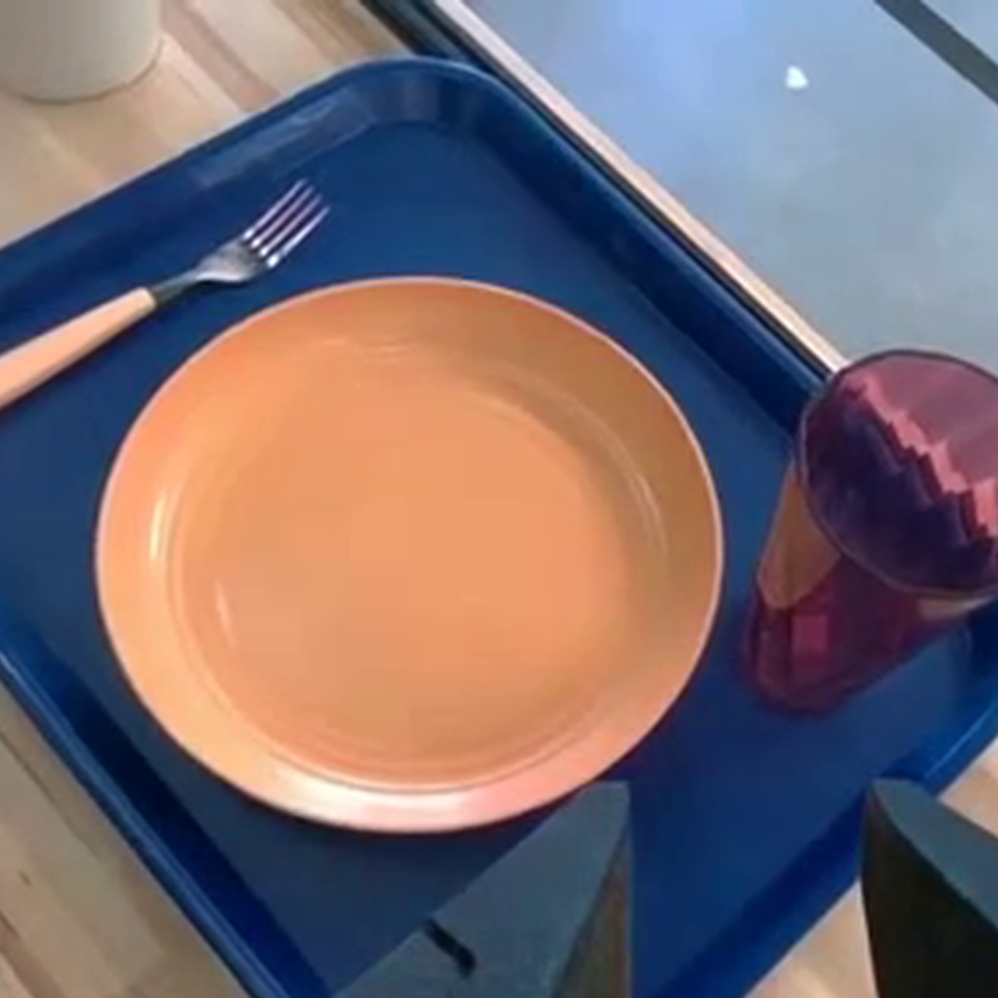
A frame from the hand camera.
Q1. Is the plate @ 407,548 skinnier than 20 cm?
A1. no

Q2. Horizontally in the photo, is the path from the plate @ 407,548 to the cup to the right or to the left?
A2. right

